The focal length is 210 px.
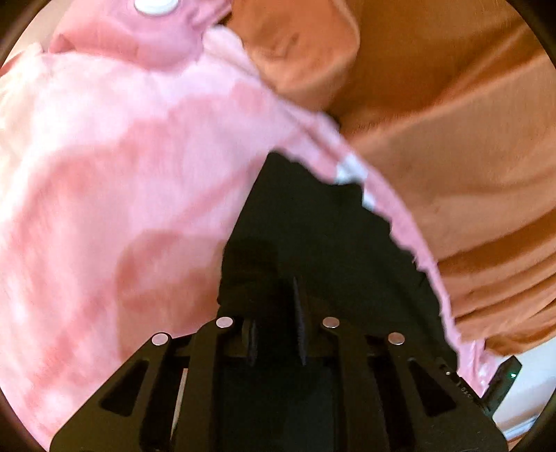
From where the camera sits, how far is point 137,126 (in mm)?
116

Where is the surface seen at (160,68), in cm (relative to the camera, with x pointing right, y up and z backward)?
(-11.3, 15.2, -13.7)

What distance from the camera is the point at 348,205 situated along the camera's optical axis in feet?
0.69

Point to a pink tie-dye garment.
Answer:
(121, 173)

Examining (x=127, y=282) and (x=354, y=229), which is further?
(x=354, y=229)

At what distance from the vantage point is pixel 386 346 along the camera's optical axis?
60 millimetres

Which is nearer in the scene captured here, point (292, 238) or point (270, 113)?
point (292, 238)

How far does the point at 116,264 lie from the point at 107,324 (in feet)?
0.10

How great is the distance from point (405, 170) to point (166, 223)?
0.959 feet

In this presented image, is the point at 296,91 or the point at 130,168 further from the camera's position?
the point at 296,91

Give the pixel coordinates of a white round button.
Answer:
[154, 5]

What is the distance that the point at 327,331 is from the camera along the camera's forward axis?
0.238ft

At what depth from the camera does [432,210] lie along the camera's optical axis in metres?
0.28

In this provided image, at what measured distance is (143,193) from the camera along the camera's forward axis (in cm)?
10.7

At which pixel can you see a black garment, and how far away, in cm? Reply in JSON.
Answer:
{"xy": [312, 226], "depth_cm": 17.6}

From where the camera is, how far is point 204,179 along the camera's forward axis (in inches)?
5.40

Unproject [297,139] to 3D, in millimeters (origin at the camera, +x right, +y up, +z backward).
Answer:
(19, 95, -216)

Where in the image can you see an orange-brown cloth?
(451, 121)

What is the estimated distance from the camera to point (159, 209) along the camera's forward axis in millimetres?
110

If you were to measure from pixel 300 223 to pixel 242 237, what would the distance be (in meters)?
0.05
